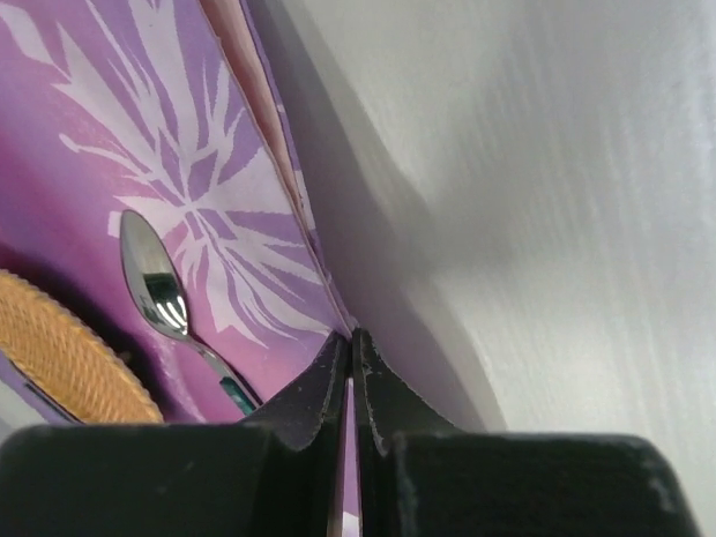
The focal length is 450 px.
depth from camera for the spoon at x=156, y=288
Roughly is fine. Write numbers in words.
Twenty centimetres.
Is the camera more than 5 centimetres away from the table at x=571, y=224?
Yes.
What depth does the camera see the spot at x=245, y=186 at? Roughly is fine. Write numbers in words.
Fourteen centimetres.
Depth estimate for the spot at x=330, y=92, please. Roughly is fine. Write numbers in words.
Twelve centimetres.
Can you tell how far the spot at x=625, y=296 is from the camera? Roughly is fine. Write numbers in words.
Twelve centimetres.
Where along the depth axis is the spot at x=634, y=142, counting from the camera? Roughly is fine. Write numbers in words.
Ten centimetres.
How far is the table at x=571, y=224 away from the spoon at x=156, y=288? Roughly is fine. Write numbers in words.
Seventeen centimetres.
